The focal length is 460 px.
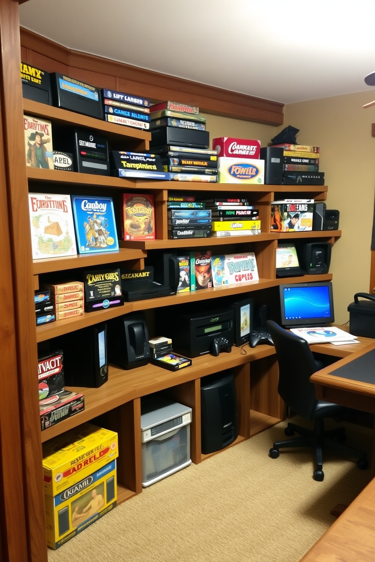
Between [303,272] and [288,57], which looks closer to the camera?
[288,57]

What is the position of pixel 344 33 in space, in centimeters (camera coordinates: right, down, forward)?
(79, -124, 232)

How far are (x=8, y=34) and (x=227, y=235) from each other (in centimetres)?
200

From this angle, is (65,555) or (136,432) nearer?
(65,555)

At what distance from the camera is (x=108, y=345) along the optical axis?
2818mm

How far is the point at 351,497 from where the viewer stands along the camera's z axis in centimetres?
254

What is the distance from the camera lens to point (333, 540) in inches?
49.4

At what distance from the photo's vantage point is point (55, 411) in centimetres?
206

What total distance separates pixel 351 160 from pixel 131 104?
1904 mm

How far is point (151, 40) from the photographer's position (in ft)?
7.77

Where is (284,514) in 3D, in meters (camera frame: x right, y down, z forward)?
(0.51, 1.22, 2.41)

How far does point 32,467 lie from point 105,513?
1003mm

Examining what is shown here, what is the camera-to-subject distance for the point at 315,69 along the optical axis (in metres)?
2.89

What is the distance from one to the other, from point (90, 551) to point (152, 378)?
0.89 metres

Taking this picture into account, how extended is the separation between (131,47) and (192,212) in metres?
0.99

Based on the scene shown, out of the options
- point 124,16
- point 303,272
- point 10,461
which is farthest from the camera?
point 303,272

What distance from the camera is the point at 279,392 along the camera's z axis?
296cm

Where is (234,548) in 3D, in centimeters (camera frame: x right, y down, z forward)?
(22, 125, 216)

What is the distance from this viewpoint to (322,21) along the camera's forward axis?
2.18 meters

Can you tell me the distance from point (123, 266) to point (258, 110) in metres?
1.82

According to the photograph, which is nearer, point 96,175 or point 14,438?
point 14,438

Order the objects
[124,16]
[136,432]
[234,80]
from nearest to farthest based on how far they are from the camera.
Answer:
[124,16] → [136,432] → [234,80]

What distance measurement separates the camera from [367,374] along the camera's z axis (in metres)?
2.27
